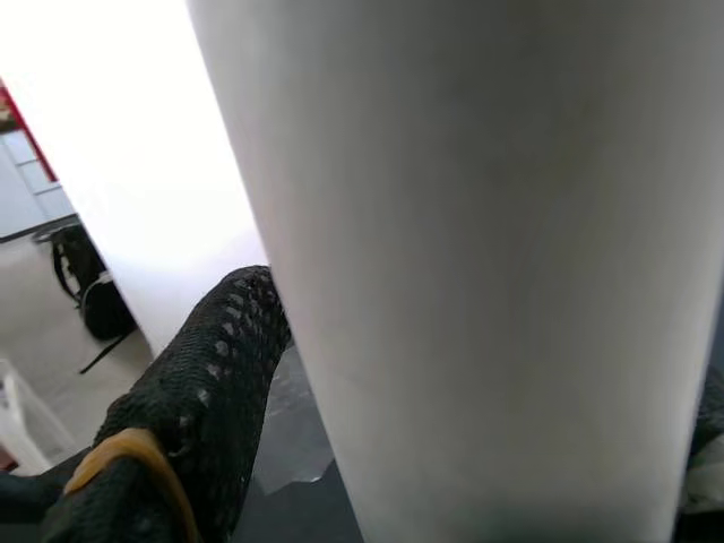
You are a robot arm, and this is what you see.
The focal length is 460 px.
depth reading for the surface at (242, 83): 0.042 m
depth reading for the surface at (372, 120): 0.039 m
depth reading for the surface at (528, 327): 0.046 m
depth reading for the surface at (523, 114): 0.037 m
depth reading for the surface at (223, 295): 0.073 m
depth reading for the surface at (240, 470): 0.062 m
camera-to-surface at (198, 379) distance: 0.060 m
the surface at (198, 379) ↔ the surface at (240, 470) distance: 0.014 m
